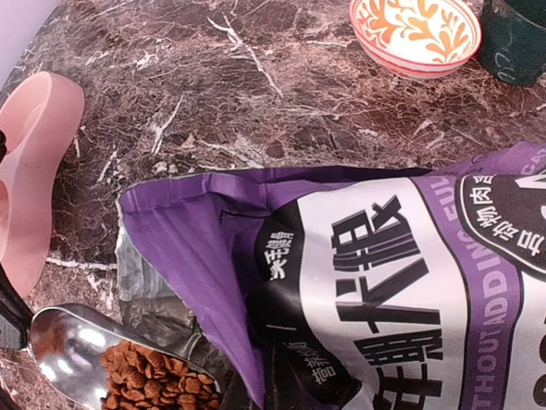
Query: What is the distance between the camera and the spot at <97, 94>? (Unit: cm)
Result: 34.4 cm.
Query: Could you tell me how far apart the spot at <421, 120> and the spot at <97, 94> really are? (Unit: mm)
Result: 369 mm.
